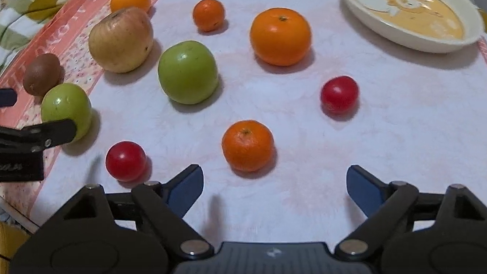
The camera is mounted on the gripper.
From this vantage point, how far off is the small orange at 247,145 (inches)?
6.9 in

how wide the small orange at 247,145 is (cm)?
3.6 cm

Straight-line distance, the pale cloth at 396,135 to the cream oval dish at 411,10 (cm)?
20.3 cm

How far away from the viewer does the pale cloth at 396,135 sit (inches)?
8.1 in

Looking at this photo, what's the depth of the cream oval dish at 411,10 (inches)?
12.3 in

